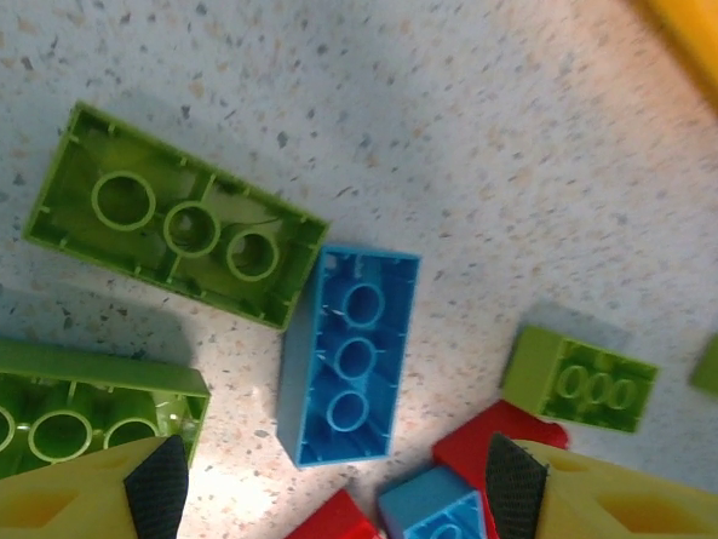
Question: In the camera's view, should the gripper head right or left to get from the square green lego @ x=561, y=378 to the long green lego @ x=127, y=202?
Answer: left

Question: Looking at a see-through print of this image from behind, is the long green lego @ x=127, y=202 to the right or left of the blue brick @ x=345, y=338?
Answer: right

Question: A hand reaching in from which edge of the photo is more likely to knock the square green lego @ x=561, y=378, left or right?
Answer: right

